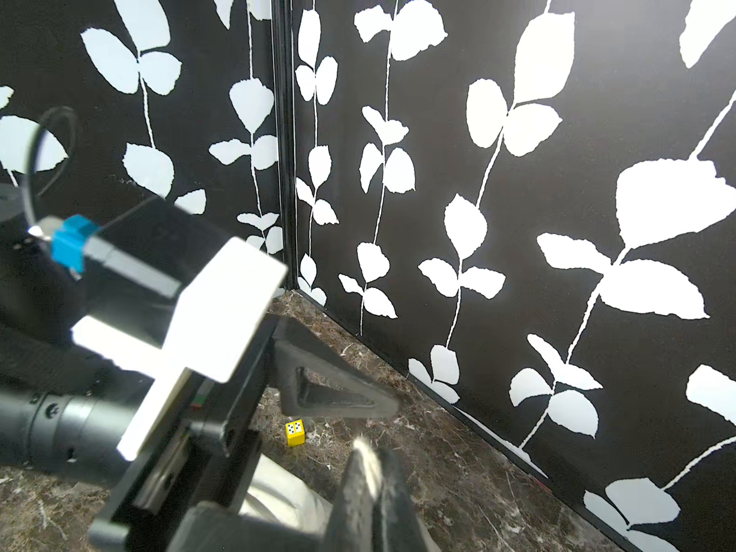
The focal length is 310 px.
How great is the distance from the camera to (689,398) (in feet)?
1.314

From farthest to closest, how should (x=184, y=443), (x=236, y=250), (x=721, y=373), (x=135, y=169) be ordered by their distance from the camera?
(x=135, y=169), (x=721, y=373), (x=184, y=443), (x=236, y=250)

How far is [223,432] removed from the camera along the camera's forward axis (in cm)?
13.0

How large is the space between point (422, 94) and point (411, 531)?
0.578m

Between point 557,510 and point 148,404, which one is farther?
point 557,510

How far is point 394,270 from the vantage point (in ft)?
2.272

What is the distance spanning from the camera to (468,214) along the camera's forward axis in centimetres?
53.4

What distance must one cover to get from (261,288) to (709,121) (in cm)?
47.4

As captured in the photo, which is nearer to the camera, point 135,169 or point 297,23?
point 135,169

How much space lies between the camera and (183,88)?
0.614 meters

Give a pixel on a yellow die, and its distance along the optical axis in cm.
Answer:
(294, 432), 54.7 cm

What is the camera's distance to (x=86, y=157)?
1.773 ft

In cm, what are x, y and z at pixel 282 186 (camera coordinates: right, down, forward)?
(-23.2, -22.6, 84.4)

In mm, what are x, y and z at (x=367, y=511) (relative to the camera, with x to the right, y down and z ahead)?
(0, 49, 67)

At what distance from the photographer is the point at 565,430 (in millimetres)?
531

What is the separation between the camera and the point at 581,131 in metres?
0.397

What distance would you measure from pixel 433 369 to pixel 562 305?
1.032 ft

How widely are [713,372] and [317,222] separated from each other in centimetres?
76.2
